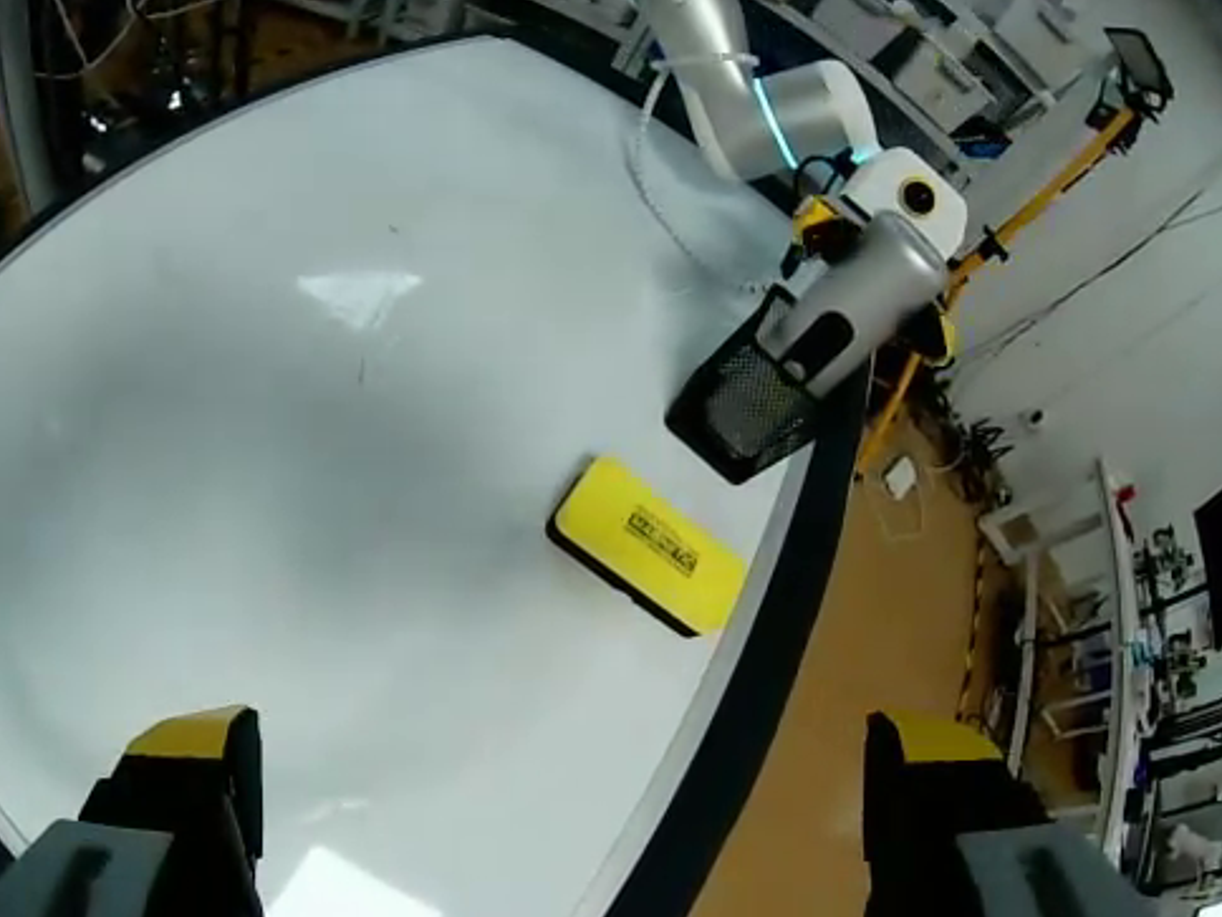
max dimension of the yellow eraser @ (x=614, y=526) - 11 cm.
